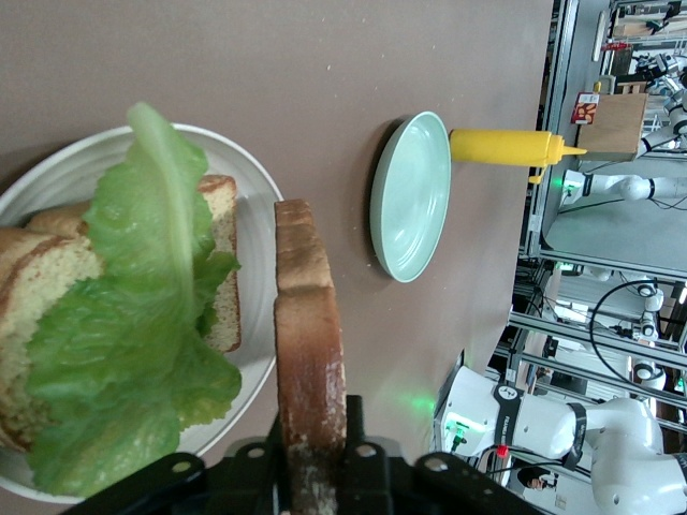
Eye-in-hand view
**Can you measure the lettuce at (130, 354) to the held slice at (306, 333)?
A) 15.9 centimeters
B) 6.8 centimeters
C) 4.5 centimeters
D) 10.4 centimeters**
D

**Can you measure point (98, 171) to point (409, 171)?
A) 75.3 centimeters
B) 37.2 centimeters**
B

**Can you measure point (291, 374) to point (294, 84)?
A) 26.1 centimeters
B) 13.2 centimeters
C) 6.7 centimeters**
A

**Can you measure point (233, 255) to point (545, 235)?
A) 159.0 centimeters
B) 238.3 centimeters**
B

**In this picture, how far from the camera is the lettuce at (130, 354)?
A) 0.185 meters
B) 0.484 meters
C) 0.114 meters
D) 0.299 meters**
A

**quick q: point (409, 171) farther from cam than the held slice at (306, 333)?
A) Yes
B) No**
A

